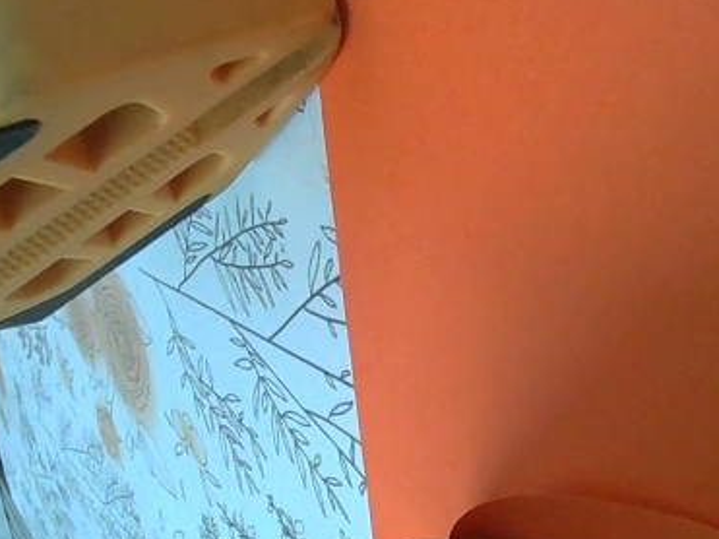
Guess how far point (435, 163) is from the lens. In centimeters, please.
8.4 cm.
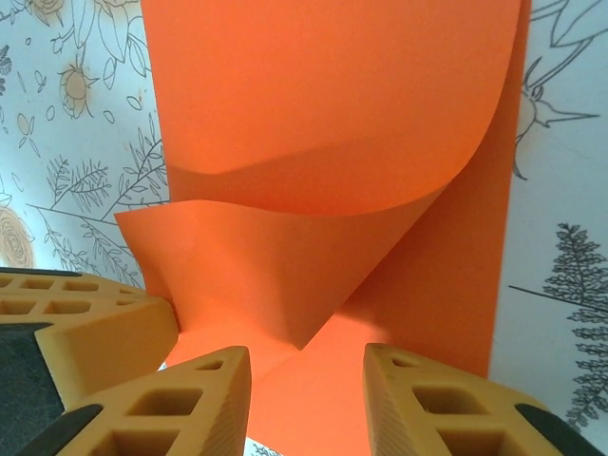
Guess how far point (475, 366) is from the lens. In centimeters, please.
8.6 cm.
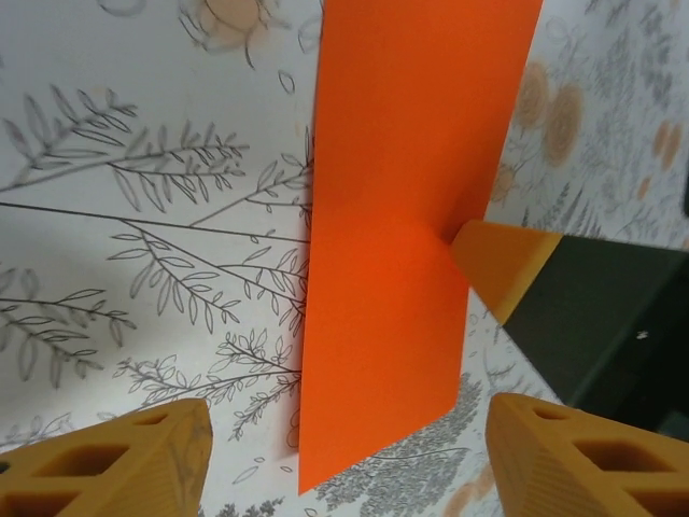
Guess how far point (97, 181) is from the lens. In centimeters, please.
8.8 cm.
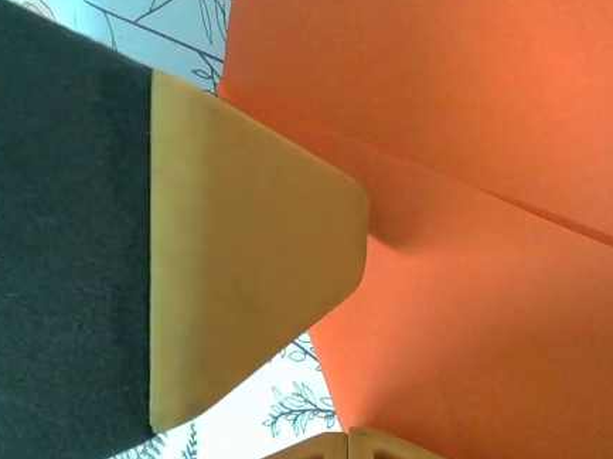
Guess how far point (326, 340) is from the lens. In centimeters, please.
10.0 cm.
